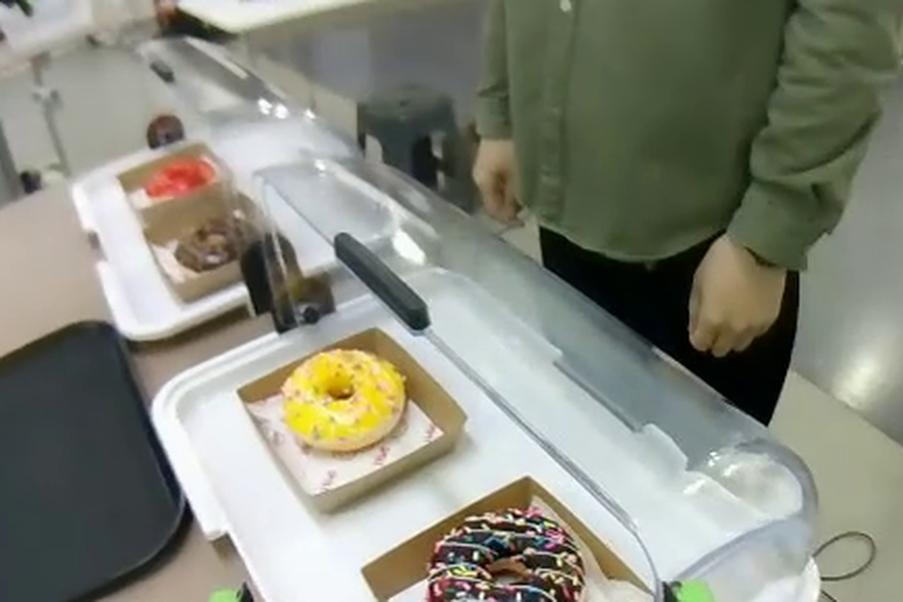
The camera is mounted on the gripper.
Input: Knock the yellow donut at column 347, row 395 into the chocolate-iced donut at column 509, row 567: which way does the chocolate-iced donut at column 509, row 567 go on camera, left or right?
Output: right
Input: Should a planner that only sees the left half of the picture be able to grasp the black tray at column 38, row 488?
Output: yes
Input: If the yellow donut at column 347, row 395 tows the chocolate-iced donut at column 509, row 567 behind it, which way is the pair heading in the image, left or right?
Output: left
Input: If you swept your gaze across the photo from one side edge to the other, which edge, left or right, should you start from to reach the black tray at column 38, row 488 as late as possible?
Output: right
